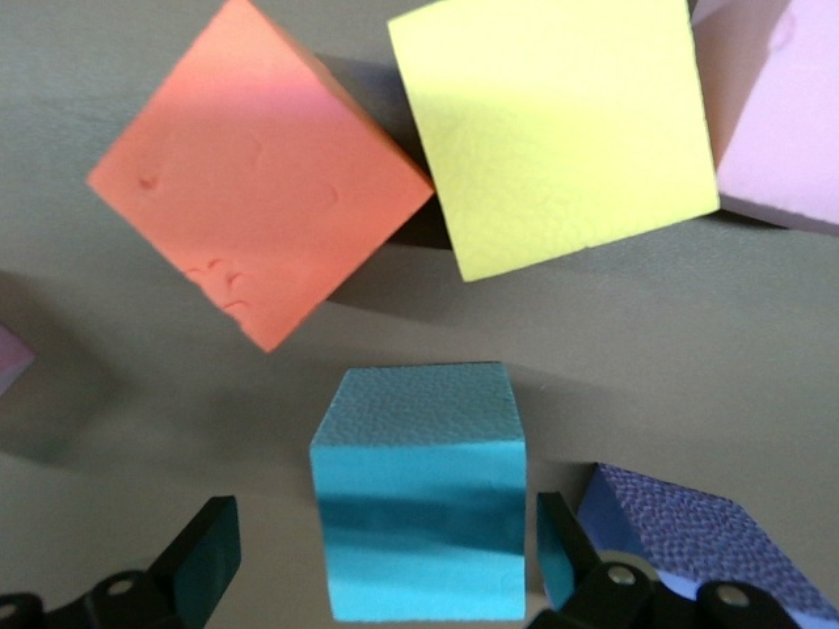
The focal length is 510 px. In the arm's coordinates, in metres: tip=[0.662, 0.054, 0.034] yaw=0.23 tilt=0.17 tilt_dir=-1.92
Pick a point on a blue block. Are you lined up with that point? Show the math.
Blue block: pixel (422, 503)
Going straight down, the gripper lands at: (389, 501)
Gap right in the picture ~ 0.013 m
Gap up in the picture ~ 0.013 m
Picture right, in the arm's axes = (cos(yaw), sin(yaw)) = (cos(0.23), sin(0.23)) = (0.974, 0.228)
Picture up, in the arm's axes = (-sin(yaw), cos(yaw)) = (-0.228, 0.974)
Move = gap right * picture right + gap up * picture up = 0.013 * (0.974, 0.228) + 0.013 * (-0.228, 0.974) = (0.010, 0.016) m
Goal = tip + move = (0.662, 0.054) + (0.010, 0.016) = (0.672, 0.070) m
Distance to move = sqrt(0.010**2 + 0.016**2) = 0.019 m
Lined up (within 0.02 m)? 0.019 < 0.02, so yes
